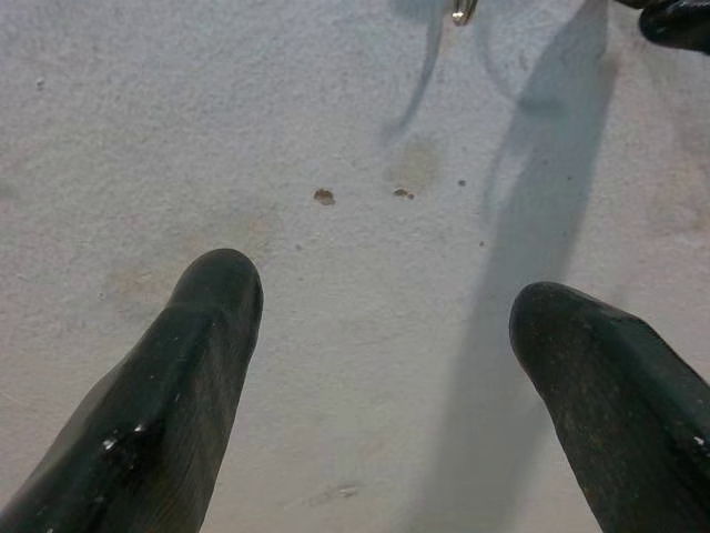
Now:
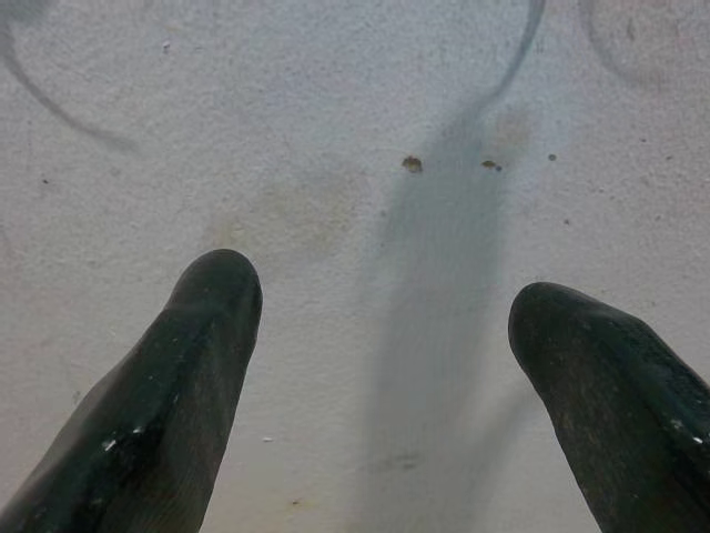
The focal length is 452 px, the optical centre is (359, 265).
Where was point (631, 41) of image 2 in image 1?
[525, 71]
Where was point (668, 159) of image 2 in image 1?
[569, 179]
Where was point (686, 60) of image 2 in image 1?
[575, 88]
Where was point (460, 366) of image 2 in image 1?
[392, 391]
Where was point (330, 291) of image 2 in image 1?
hidden
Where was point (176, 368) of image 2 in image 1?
on the gripper
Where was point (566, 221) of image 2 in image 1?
[481, 243]
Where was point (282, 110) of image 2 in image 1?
[180, 147]
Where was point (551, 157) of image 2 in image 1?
[461, 182]
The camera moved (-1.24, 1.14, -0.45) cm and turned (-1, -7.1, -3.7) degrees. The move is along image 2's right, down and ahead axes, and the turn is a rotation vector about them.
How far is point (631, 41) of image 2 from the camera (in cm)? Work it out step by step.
Same point in image 1: (525, 71)
Lens distortion: small
Corrected for the turn = (525, 71) rotated by (1, 7.1, 3.7) degrees = (607, 64)
Parallax in x = 607 − 631 = -24 px
Pixels from centre = 607 − 359 = 248 px
Depth = (focal length × move right − pixels from centre × move ahead) / parallax = (452 × (-1.24) − 248 × (-0.45)) / (-24) = (-560.48 − (-111.6)) / (-24) = -448.88 / (-24) = 18.7 cm
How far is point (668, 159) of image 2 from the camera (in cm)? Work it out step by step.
Same point in image 1: (569, 179)
Lens distortion: small
Corrected for the turn = (569, 179) rotated by (1, 7.1, 3.7) degrees = (648, 181)
Parallax in y = 181 − 159 = 22 px
Pixels from centre = 181 − 265 = -84 px
Depth = (focal length × move down − pixels from centre × move ahead) / parallax = (452 × 1.14 − (-84) × (-0.45)) / 22 = (515.28 − 37.8) / 22 = 477.48 / 22 = 21.7 cm
